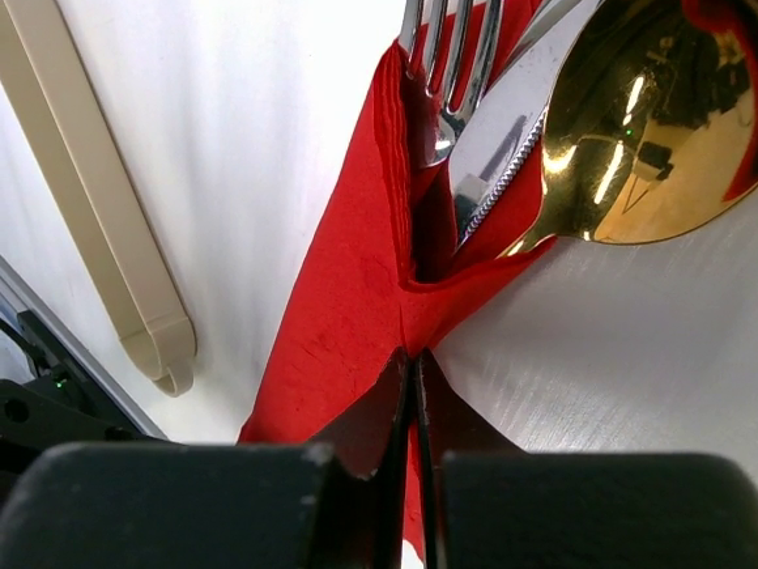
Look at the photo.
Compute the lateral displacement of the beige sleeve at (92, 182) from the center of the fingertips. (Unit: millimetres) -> left 146 millimetres
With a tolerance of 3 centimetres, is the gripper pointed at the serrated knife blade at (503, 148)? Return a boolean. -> false
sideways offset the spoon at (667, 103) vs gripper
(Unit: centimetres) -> right 4.2 centimetres
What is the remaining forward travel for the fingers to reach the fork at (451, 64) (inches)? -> about 1.0 inches
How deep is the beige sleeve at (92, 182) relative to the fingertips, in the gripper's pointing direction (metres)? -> about 0.104 metres
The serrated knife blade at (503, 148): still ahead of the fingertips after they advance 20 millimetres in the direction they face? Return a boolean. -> false
